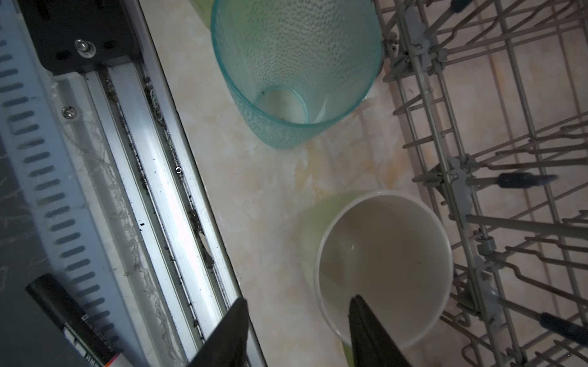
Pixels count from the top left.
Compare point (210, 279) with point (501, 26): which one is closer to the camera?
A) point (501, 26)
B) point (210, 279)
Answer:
B
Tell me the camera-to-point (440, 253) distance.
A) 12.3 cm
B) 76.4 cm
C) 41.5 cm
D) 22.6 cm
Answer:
A
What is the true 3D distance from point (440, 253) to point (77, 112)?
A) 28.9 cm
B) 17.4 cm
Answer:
A
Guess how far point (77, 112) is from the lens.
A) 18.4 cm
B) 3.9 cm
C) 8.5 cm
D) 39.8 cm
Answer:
A
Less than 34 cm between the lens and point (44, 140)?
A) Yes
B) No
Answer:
A
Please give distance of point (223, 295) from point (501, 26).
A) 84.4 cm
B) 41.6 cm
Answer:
B
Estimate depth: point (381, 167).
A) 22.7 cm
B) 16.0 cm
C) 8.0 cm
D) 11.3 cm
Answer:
A
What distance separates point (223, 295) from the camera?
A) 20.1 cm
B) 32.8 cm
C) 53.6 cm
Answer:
A
